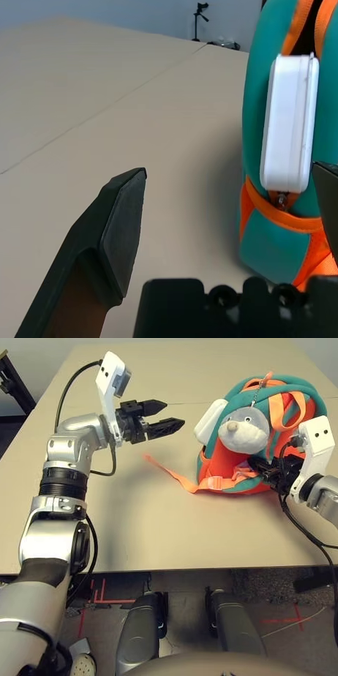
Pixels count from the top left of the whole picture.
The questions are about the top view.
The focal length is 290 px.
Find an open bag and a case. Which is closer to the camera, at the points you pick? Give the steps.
Open bag: pixel (266, 46), depth ≈ 20.6 cm
Case: pixel (289, 122), depth ≈ 17.9 cm
Comparison: 17.9 < 20.6
Closer: case
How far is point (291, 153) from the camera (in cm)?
17.9
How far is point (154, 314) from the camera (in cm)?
6.1
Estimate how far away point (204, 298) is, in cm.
6.4
